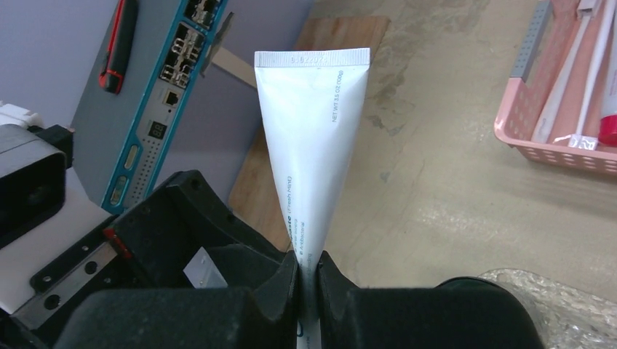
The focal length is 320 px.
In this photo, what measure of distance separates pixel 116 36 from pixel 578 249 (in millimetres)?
551

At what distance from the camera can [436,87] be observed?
44.4cm

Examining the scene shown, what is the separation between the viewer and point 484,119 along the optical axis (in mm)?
389

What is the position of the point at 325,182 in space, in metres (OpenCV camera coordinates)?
(0.004, 0.001, 0.120)

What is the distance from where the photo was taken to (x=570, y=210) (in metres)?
0.310

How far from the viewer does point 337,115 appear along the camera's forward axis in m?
0.116

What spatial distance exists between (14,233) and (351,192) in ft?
1.343

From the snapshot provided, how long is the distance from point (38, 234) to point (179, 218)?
6.8 cm

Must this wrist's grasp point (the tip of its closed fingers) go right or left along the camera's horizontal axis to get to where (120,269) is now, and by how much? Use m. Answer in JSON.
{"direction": "left", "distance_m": 0.103}

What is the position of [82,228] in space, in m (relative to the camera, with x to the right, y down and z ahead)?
(-0.118, 0.026, 0.159)

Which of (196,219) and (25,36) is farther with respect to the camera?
(25,36)

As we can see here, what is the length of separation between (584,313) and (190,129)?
25.12 inches

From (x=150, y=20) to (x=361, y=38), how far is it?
13.49 inches

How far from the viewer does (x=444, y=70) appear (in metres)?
0.443

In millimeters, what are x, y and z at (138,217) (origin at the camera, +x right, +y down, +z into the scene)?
(-97, 21, 173)

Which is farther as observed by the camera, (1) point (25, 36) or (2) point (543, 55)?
(1) point (25, 36)

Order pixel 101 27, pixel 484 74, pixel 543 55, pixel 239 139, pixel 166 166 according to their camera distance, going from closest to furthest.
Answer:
pixel 543 55 < pixel 484 74 < pixel 101 27 < pixel 166 166 < pixel 239 139

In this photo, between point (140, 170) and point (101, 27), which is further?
point (101, 27)

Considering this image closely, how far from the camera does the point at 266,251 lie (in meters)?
0.199

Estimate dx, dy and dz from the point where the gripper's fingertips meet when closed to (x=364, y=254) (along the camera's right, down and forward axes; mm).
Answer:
(75, 73, 309)

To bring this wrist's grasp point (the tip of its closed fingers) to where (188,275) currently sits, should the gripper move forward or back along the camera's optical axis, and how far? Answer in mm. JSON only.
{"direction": "forward", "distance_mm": 49}

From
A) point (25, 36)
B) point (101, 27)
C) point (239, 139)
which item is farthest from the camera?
point (239, 139)

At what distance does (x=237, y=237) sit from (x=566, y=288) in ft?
1.024

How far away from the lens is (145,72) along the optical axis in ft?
1.037

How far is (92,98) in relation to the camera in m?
0.446

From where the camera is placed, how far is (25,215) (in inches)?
5.25

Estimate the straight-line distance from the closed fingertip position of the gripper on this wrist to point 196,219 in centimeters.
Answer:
8.6
